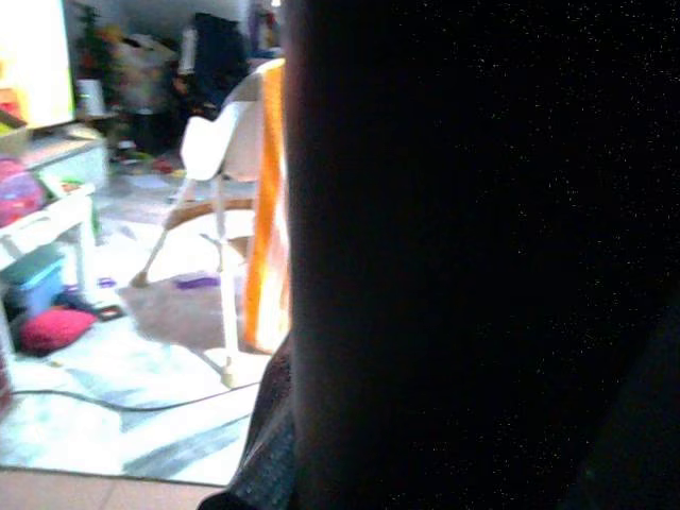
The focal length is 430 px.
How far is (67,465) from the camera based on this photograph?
2.952 feet

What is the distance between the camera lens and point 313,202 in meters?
0.055

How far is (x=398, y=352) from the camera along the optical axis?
0.057 meters

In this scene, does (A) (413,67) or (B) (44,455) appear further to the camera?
(B) (44,455)

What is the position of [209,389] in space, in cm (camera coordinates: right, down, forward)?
(-34.6, 37.1, 113.9)

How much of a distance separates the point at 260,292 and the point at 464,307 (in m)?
1.202

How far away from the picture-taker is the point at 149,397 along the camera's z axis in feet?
3.564

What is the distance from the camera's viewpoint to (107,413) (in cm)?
102.7

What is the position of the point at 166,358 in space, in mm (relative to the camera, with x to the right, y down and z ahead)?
(-494, 311, 1220)

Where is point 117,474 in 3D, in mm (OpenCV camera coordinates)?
(-466, 470, 899)

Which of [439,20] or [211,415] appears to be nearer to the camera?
[439,20]

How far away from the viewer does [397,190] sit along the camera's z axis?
5.1 cm

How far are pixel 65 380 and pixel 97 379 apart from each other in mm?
73

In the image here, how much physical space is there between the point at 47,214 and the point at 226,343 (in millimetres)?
555

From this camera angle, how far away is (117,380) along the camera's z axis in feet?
3.681

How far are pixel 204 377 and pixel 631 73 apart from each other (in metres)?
1.257

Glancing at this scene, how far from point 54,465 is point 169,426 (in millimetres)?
226

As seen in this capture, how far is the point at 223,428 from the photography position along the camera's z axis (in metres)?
1.034

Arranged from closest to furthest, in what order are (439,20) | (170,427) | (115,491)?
(439,20) < (115,491) < (170,427)

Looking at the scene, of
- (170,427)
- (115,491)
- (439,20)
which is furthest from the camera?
(170,427)

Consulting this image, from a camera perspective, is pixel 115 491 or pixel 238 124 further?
pixel 238 124

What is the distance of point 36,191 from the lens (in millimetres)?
1064
